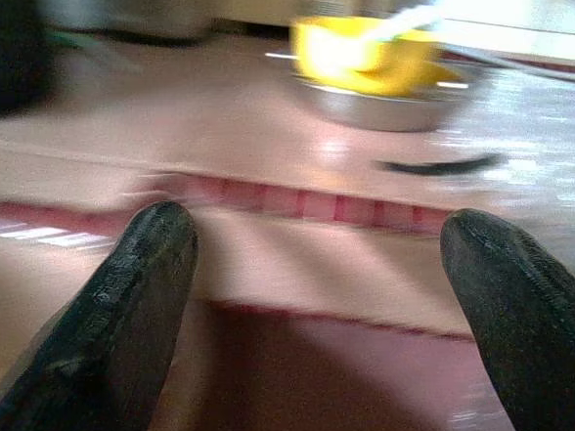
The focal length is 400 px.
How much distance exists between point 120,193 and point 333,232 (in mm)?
114

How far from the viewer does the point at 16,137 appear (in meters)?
0.249

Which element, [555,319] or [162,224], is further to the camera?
[162,224]

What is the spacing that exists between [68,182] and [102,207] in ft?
0.105

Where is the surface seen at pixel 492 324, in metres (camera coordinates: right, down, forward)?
(0.041, 0.022, 0.078)

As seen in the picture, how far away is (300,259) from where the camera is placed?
0.234m

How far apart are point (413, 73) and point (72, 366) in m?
0.305

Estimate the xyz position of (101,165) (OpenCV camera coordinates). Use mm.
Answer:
(-106, -28, 228)

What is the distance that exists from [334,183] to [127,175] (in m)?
0.117

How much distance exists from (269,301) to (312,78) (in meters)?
0.174

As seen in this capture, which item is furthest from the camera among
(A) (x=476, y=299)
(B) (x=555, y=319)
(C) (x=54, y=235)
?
(C) (x=54, y=235)

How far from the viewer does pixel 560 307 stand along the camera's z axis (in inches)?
2.47

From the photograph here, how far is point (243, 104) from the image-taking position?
327 millimetres

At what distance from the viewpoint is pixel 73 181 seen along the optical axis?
213 millimetres

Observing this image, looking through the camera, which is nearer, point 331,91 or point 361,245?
point 361,245

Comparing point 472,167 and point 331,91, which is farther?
point 331,91

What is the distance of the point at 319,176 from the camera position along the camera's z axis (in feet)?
0.777

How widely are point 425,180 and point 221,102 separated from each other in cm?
17.9

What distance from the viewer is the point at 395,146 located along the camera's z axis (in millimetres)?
275

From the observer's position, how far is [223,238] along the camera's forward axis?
0.237m

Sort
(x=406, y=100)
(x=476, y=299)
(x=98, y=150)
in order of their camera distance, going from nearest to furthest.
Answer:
(x=476, y=299) → (x=98, y=150) → (x=406, y=100)

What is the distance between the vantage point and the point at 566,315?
0.061m

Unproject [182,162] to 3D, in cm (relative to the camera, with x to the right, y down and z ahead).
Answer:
(-6.3, -3.1, 23.8)
